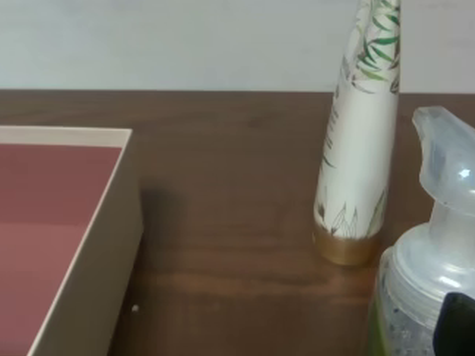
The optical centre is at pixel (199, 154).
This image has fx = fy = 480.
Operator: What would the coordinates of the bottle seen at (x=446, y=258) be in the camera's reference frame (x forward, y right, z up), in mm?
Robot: (161, 84, -35)
